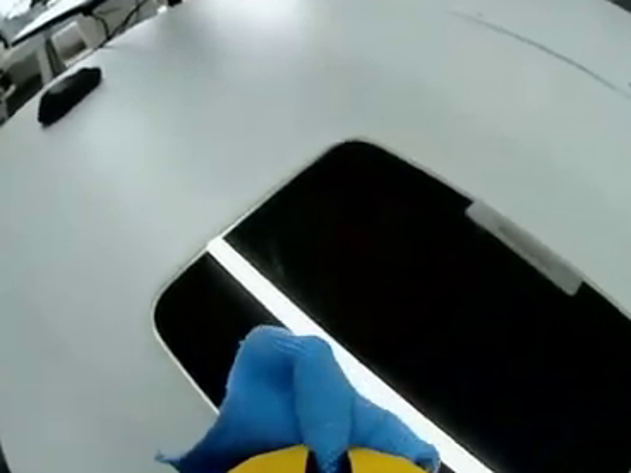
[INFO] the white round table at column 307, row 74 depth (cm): 28.2
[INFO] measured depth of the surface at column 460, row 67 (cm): 27.1
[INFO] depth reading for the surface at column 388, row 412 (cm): 11.4
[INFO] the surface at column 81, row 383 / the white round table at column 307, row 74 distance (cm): 27.4
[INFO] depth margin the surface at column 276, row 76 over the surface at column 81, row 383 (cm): 13.5
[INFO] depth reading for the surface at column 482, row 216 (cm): 17.2
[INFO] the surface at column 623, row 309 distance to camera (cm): 13.4
